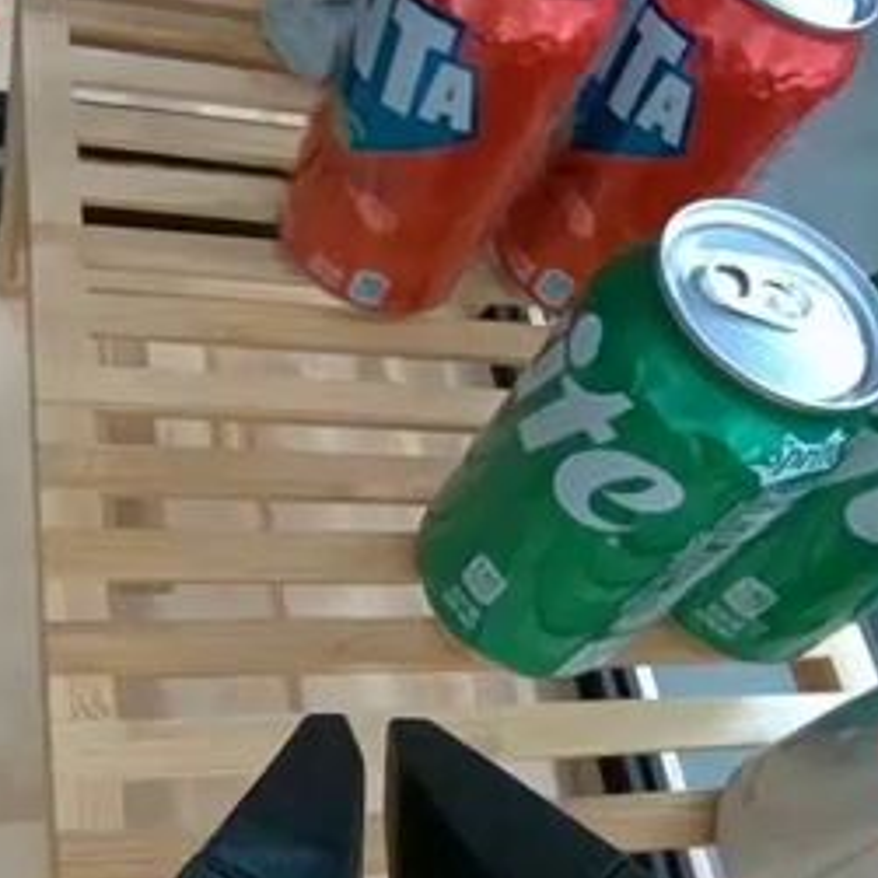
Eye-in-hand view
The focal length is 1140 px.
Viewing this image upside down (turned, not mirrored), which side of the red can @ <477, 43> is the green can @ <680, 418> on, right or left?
left
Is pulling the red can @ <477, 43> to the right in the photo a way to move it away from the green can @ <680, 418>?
no
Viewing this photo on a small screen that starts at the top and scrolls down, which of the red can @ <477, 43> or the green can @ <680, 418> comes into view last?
the green can
